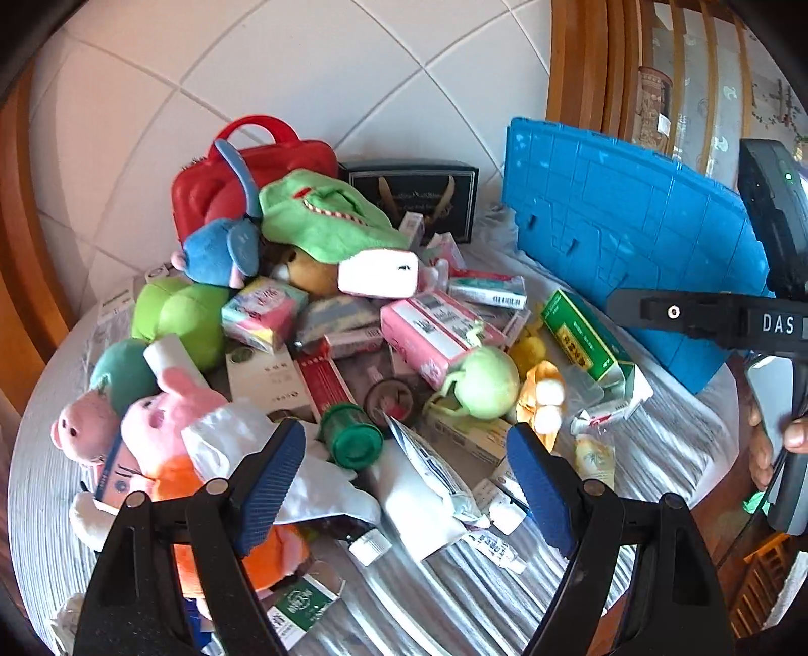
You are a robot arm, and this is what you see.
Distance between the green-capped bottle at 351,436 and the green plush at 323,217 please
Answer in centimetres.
Looks like 25.3 centimetres.

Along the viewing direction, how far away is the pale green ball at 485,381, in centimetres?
It's roughly 25.4 centimetres from the lens.

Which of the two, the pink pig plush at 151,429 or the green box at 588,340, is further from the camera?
The green box, it's more distant.

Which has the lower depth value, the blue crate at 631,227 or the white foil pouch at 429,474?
The white foil pouch is in front.

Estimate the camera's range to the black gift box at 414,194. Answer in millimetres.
Roughly 544 millimetres.

